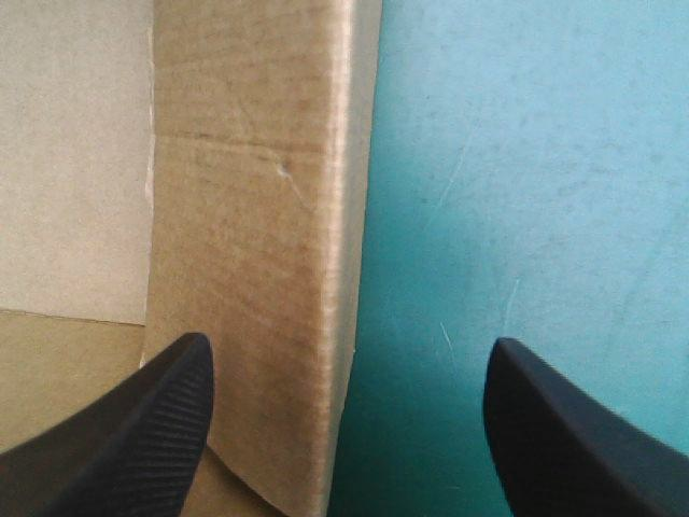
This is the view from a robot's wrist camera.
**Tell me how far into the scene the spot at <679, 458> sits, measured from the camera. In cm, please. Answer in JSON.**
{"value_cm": 7.5}

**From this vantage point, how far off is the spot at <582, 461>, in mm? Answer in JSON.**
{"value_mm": 77}

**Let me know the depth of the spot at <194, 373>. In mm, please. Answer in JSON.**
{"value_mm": 107}

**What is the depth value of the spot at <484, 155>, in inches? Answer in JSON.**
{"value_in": 8.1}

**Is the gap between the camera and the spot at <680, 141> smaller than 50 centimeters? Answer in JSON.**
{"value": true}

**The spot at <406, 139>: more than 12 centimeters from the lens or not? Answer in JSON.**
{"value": true}

